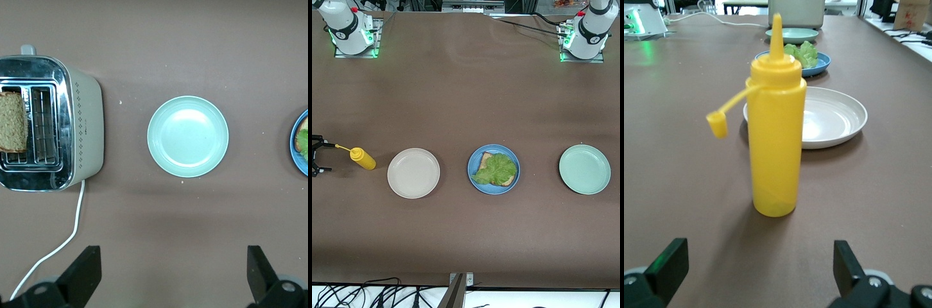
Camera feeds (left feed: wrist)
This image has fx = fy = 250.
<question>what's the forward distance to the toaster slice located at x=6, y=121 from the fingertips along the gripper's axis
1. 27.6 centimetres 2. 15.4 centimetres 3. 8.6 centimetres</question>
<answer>1</answer>
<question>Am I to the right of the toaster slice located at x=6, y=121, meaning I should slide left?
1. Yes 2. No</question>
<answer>1</answer>
